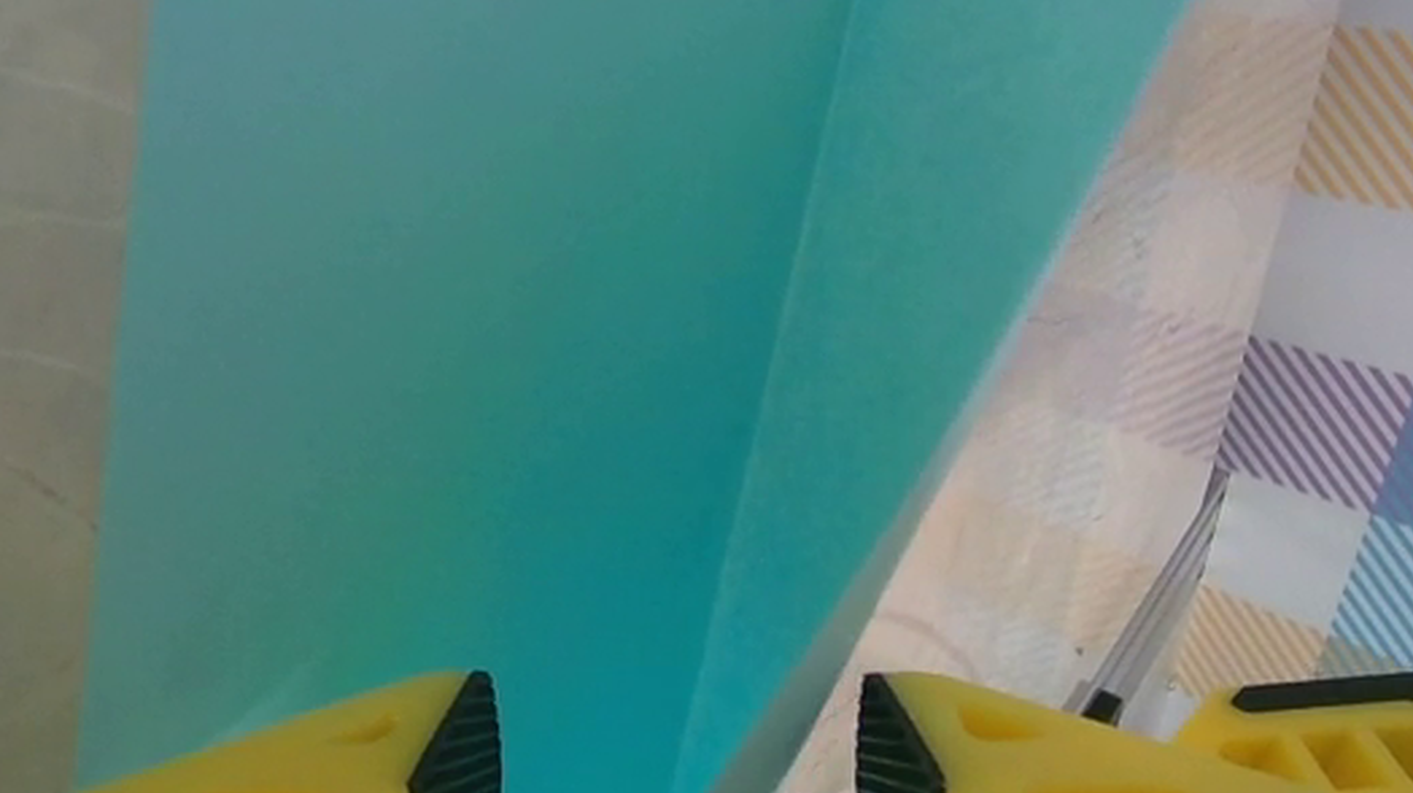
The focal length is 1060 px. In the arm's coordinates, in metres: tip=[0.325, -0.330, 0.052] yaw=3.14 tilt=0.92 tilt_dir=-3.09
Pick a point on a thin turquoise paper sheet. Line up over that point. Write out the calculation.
Thin turquoise paper sheet: at (500, 381)
Where the gripper would land: (427, 586)
Error right in the image ≈ 0.011 m
Error up in the image ≈ 0.019 m
Image right, in the arm's axes = (cos(yaw), sin(yaw)) = (cos(3.14), sin(3.14)) = (-1.000, 0.002)
Image up, in the arm's axes = (-sin(yaw), cos(yaw)) = (-0.002, -1.000)
Move = error right × image right + error up × image up = 0.011 × (-1.000, 0.002) + 0.019 × (-0.002, -1.000) = (-0.011, -0.019) m
New position = tip + move = (0.325, -0.330) + (-0.011, -0.019) = (0.314, -0.349) m
Length of the move = √((-0.011)² + (-0.019)²) = 0.022 m
Lined up before moving (within 0.02 m)? 0.022 ≥ 0.02, so no
